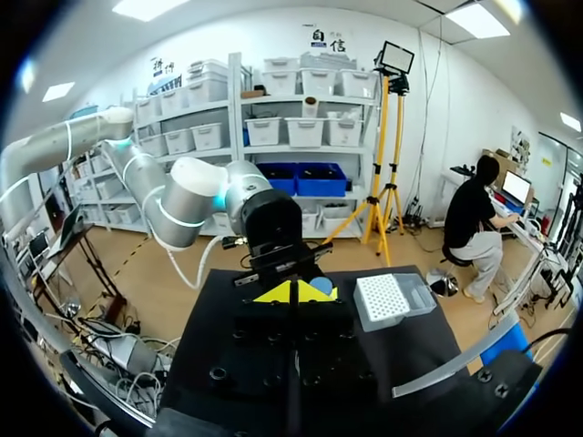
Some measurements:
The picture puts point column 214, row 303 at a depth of 45 centimetres.
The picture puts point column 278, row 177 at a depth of 174 centimetres.
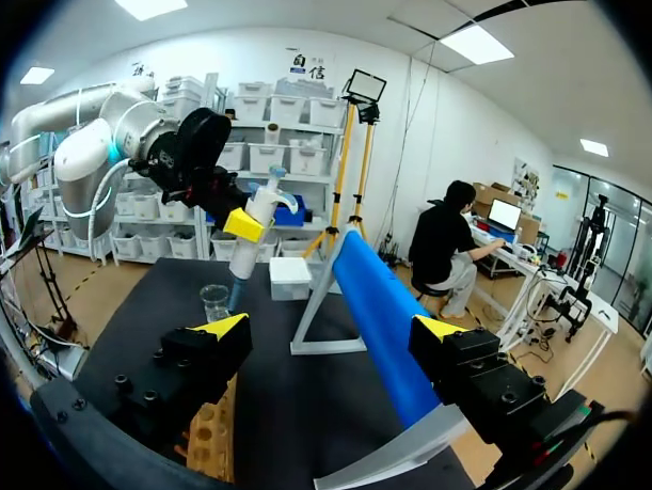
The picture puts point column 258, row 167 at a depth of 162 centimetres.
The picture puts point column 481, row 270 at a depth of 268 centimetres.
